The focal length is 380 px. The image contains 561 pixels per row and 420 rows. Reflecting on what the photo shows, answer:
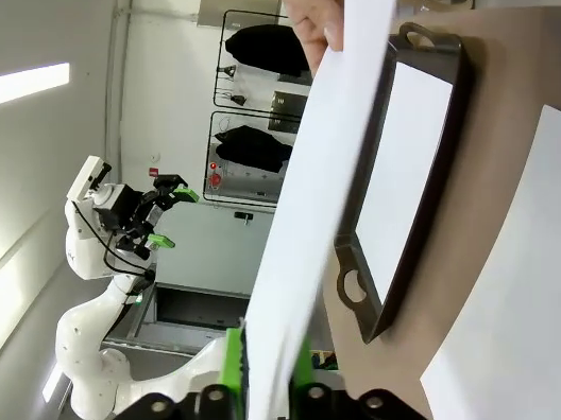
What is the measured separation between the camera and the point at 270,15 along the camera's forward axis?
143.27 inches

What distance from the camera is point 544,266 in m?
0.223

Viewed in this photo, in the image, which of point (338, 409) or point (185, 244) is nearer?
point (338, 409)

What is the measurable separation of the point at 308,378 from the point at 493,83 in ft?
1.056

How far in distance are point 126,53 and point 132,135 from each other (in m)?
0.962

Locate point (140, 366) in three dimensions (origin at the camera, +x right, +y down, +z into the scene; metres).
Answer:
(-1.525, 1.708, 3.775)

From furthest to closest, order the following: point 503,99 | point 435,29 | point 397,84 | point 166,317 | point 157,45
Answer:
1. point 166,317
2. point 157,45
3. point 397,84
4. point 435,29
5. point 503,99

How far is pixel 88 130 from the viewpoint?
348.5 centimetres

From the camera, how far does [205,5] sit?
3.597 metres

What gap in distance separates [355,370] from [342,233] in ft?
0.812

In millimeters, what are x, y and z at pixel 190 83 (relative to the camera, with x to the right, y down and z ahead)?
(-959, -1389, 3952)

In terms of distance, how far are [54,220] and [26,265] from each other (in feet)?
1.913

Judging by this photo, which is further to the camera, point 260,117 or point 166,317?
point 166,317

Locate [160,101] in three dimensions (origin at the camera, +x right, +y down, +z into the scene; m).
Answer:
(-1.314, -1.225, 4.026)

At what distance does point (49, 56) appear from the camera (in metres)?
2.511

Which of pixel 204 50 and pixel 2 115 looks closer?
pixel 2 115

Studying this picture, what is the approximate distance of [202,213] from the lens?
4618 mm

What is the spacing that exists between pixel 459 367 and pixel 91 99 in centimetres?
394.4

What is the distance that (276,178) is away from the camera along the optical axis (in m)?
4.461

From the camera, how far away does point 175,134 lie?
4195 millimetres

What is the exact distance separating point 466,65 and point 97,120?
397.2 centimetres

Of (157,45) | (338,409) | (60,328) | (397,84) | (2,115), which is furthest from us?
(157,45)

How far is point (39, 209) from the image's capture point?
2.737 m
